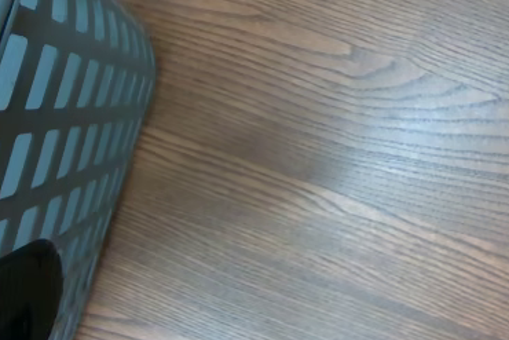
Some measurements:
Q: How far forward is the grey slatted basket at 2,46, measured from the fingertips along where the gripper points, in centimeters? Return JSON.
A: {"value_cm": 6.1}
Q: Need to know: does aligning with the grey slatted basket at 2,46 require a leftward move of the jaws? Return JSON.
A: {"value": true}
